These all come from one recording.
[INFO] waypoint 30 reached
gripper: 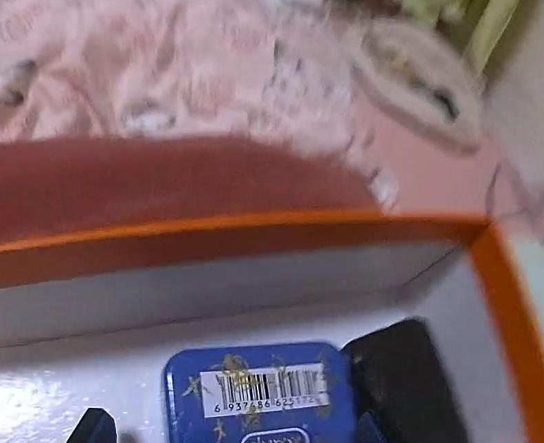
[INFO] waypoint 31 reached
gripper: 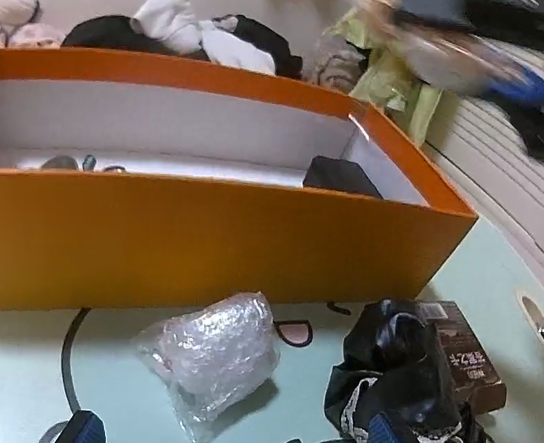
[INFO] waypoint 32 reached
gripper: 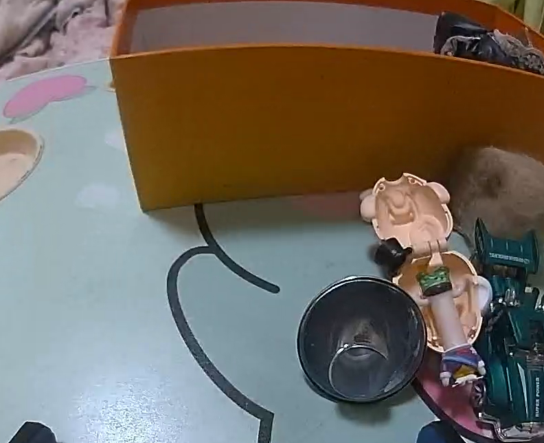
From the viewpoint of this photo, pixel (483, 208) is 5.7 inches away.
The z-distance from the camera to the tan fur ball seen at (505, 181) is 5.5 inches.
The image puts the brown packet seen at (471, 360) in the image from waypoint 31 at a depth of 7.4 inches.
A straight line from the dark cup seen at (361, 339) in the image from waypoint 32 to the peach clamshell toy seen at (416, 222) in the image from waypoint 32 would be 1.9 inches long.
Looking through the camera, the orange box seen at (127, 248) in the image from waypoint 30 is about 3.9 inches away.
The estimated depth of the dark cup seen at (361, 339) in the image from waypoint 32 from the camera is 4.4 inches.
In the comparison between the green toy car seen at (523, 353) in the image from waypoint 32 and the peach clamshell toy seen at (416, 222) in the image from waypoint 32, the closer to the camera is the green toy car.
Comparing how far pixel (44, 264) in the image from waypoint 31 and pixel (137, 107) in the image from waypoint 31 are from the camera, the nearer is pixel (44, 264) in the image from waypoint 31.
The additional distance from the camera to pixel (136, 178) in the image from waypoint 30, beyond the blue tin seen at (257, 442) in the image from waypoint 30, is 3.7 inches.
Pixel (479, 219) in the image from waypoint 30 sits 5.5 inches from the camera.
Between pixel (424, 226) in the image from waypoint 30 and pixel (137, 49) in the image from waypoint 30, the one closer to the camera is pixel (424, 226) in the image from waypoint 30.
